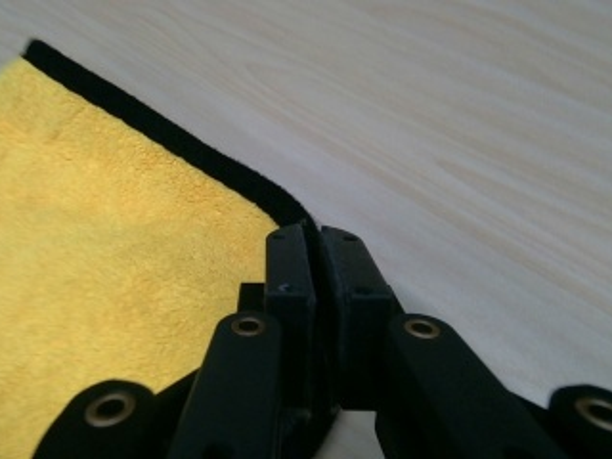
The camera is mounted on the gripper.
Prompt: What's the distance from my viewpoint to the yellow cloth at column 56, row 238, in centimeters? Roughly is fine. Say it as you would aloud.
Response: fifteen centimetres

Prompt: What's the distance from my viewpoint to the spot at pixel column 108, row 360, in centimeters? Roughly is fine. Say it as you would aloud.
Response: thirteen centimetres

Prompt: What's the distance from my viewpoint to the spot at pixel column 425, row 131, in centimeters? Roughly is fine. Say it as you would aloud.
Response: seventeen centimetres

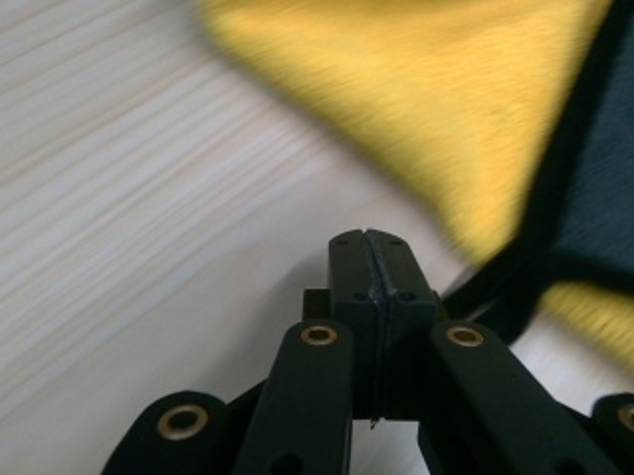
Prompt: What's the distance from my viewpoint to the cloth at column 422, row 109, in centimeters? Roughly is fine. Say it as you would aloud.
Response: fourteen centimetres

Prompt: What's the distance from my viewpoint to the spot at pixel column 504, row 248, in centimeters? Roughly is fine. Say it as you would aloud.
Response: twelve centimetres

Prompt: What's the distance from my viewpoint to the spot at pixel column 102, row 321, in centimeters? Roughly is fine. Say it as you would aloud.
Response: eleven centimetres

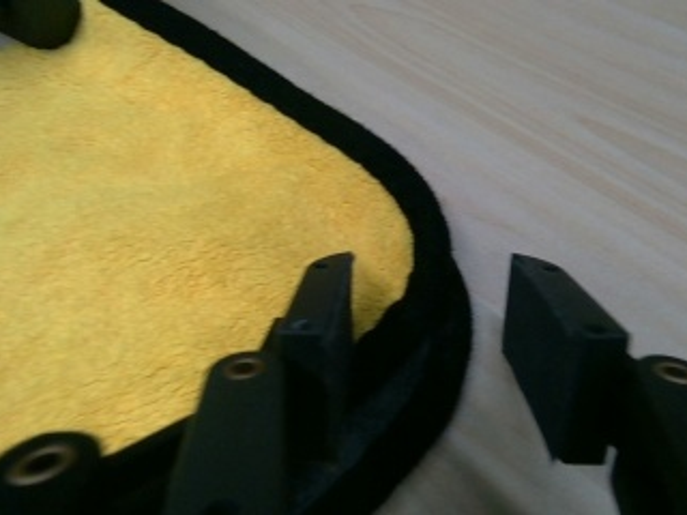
Prompt: What's the distance from my viewpoint to the black hem at column 434, row 290, in centimeters? Roughly is fine. Say it as you would aloud.
Response: twelve centimetres

Prompt: What's the distance from my viewpoint to the spot at pixel column 561, row 473, in centimeters? Roughly is fine. Say it as you would aloud.
Response: nine centimetres

Prompt: What's the distance from my viewpoint to the spot at pixel column 278, row 136, in centimeters? Roughly is fine. Say it as you would aloud.
Response: fifteen centimetres

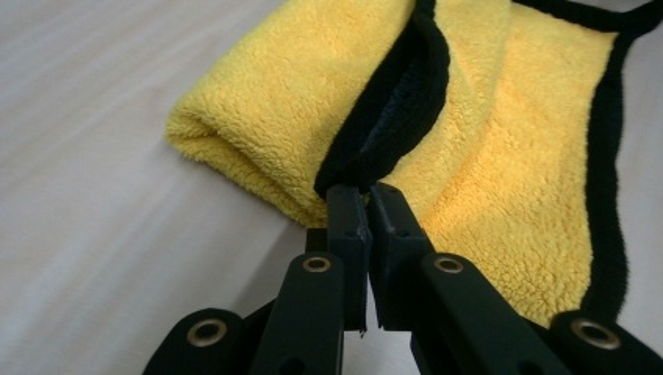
Prompt: What's the distance from my viewpoint to the spot at pixel column 21, row 280, in centimeters? Roughly is fine. Say it as you would aloud.
Response: ten centimetres

Prompt: What's the distance from my viewpoint to the spot at pixel column 473, row 232, in centimeters? Roughly is fine. Say it as you would aloud.
Response: eleven centimetres

Prompt: What's the distance from my viewpoint to the towel at column 483, row 155, in centimeters? Roughly is fine. Say it as you would aloud.
Response: fourteen centimetres

